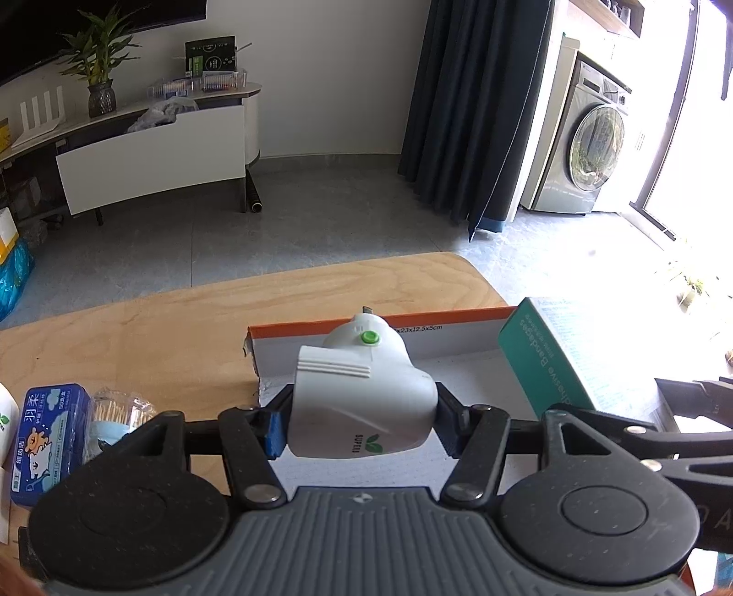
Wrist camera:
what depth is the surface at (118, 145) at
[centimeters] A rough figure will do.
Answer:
It's roughly 67 cm from the lens.
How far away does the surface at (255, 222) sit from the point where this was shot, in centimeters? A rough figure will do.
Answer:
Somewhere near 109 cm.
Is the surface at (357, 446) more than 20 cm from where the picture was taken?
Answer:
no
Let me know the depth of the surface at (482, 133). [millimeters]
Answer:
Approximately 970 mm.
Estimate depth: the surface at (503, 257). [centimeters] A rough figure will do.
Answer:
The depth is 113 cm.
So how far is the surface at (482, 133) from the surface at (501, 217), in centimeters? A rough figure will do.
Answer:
The distance is about 32 cm.
